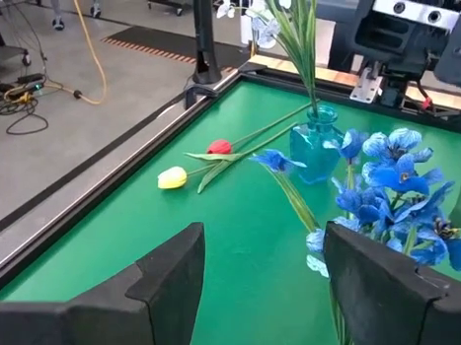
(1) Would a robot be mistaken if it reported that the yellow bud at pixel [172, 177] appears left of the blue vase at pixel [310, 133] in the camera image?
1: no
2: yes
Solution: 1
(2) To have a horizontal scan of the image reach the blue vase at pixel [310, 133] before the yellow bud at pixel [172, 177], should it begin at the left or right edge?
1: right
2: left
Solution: 1
